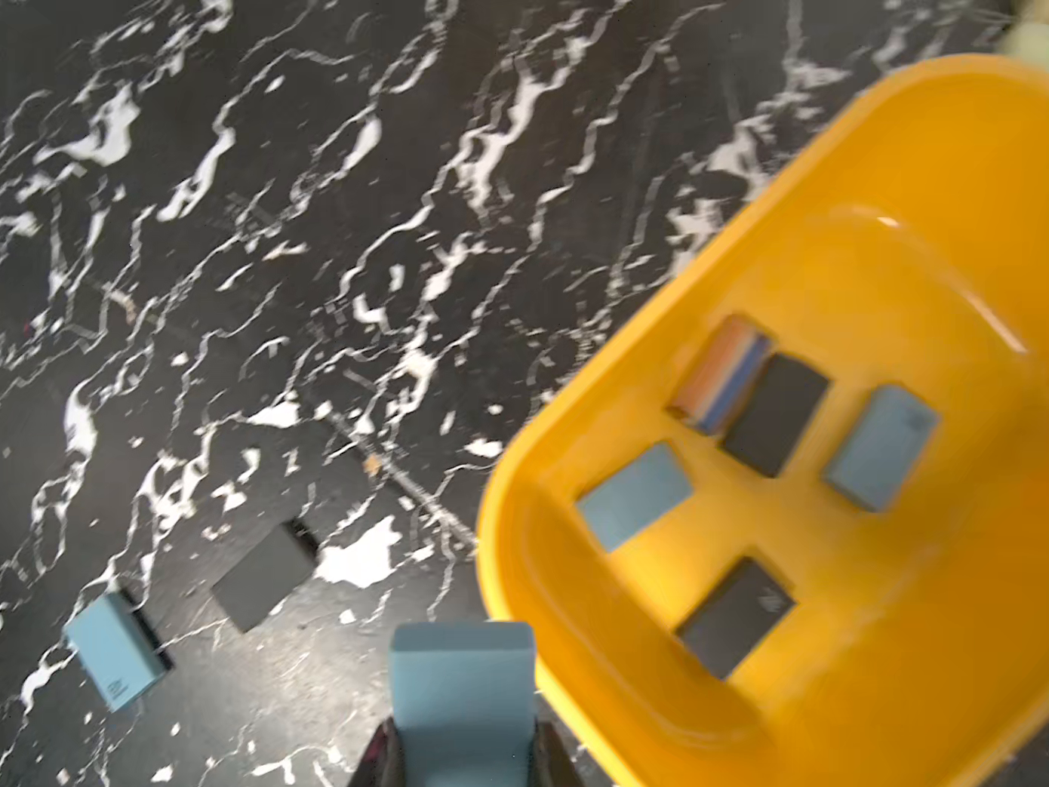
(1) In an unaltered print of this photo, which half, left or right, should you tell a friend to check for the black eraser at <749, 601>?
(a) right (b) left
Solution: (a) right
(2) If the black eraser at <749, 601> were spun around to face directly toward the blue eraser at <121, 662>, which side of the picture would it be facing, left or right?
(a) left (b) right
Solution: (a) left
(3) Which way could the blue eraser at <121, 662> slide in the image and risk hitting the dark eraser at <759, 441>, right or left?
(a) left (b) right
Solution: (b) right
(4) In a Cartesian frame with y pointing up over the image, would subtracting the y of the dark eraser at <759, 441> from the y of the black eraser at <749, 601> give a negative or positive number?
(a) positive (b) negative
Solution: (b) negative
